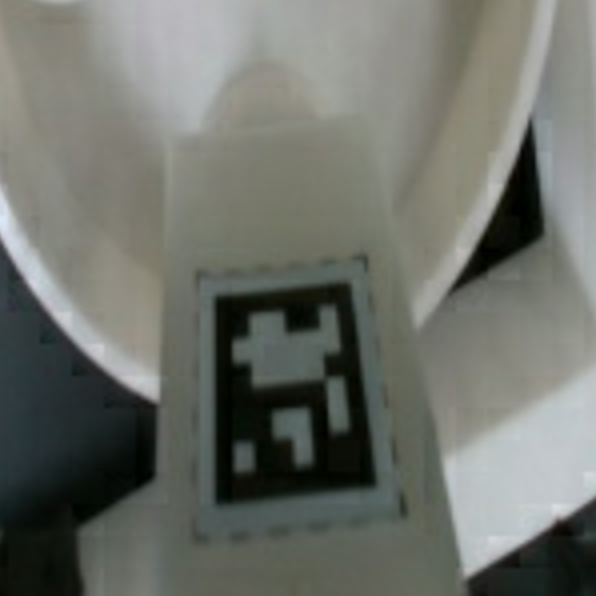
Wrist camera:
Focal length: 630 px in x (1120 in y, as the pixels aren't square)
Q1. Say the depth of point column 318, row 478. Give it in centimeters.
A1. Somewhere near 8 centimeters.

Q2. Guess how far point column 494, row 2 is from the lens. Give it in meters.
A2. It's about 0.12 meters away.

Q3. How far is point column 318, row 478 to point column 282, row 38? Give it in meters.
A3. About 0.06 meters.

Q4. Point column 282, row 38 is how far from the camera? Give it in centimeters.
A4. Approximately 12 centimeters.

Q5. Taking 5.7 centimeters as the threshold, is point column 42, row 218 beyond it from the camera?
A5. Yes.

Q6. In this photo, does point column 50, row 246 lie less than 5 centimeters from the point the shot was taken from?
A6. No.

